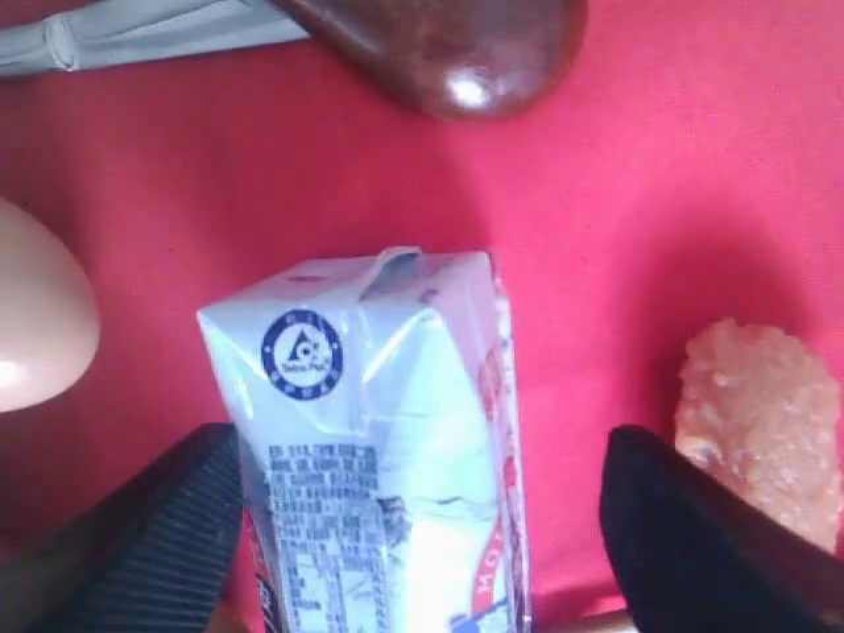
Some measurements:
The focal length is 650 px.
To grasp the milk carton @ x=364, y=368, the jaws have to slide left.
